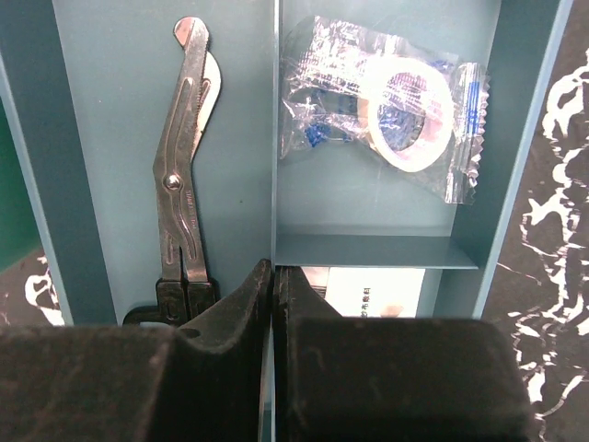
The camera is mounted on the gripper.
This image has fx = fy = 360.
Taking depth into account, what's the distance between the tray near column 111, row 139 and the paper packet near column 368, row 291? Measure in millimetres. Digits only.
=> 118
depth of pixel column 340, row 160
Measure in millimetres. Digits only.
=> 132
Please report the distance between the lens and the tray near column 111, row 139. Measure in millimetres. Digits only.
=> 129
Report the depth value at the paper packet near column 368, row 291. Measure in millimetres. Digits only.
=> 156
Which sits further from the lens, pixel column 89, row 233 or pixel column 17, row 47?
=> pixel column 89, row 233
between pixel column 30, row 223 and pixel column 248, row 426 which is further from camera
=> pixel column 30, row 223
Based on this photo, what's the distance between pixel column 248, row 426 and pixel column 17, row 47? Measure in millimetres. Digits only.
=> 120
